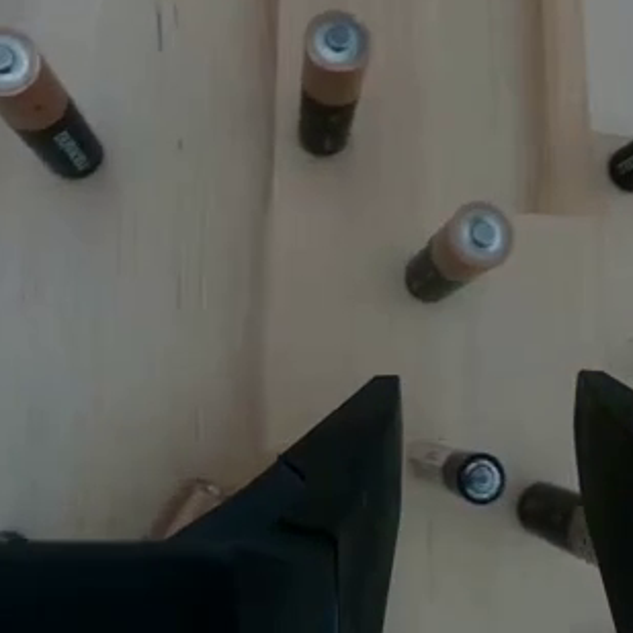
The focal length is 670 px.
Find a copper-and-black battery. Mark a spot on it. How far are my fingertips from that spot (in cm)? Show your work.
Where the fingertips would meet: pixel (475, 402), depth ≈ 10.9 cm
Copper-and-black battery: pixel (334, 66), depth ≈ 13.6 cm
Forward = object depth − fingertip depth = 13.6 − 10.9 = 2.7 cm
Right of the fingertips ≈ -2.6 cm
Down from the fingertips ≈ -6.4 cm
Straight-line distance = √(forward² + right² + down²) = √(2.7² + (-2.6)² + (-6.4)²) = 7.4 cm
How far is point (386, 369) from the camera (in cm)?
17.6
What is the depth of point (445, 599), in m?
0.17
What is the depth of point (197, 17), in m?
0.18
